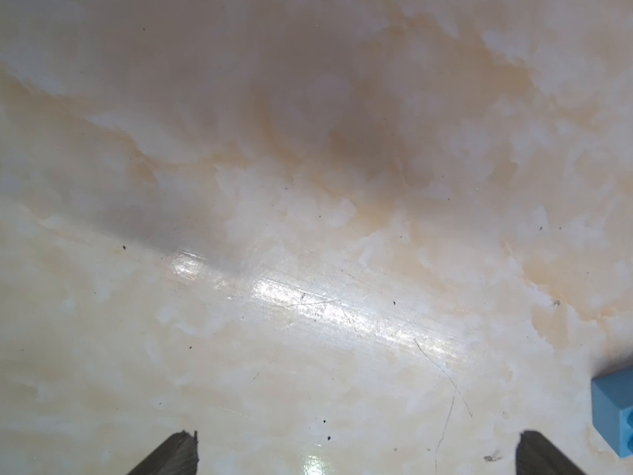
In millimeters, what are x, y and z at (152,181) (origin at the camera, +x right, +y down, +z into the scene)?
(-55, -18, 128)

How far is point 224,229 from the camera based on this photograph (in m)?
0.134

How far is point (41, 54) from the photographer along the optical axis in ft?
0.382

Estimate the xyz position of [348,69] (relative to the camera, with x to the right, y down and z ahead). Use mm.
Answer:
(11, -51, 117)

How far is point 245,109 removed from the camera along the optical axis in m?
0.121

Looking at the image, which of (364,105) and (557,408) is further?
(557,408)

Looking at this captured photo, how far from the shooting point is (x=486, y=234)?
0.444 ft

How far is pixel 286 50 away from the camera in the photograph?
116 millimetres

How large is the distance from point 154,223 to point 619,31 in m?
0.172

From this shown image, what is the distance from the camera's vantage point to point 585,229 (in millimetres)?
135

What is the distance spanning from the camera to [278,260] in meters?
0.138

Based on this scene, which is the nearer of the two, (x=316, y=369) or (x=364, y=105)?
(x=364, y=105)

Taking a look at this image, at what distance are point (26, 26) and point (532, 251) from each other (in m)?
0.185

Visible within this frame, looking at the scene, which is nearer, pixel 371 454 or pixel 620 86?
pixel 620 86

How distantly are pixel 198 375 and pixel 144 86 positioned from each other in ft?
0.346

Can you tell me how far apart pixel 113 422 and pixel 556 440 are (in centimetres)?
21.9

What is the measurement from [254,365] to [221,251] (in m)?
0.050

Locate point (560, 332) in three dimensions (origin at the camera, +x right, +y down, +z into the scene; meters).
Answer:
(0.113, 0.041, 0.151)

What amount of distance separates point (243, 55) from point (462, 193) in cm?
8.7

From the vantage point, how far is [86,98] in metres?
0.120

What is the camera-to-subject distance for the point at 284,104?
121mm

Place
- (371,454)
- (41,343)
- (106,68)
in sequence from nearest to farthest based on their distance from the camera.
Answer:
(106,68)
(41,343)
(371,454)

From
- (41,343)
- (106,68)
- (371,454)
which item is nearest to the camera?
(106,68)
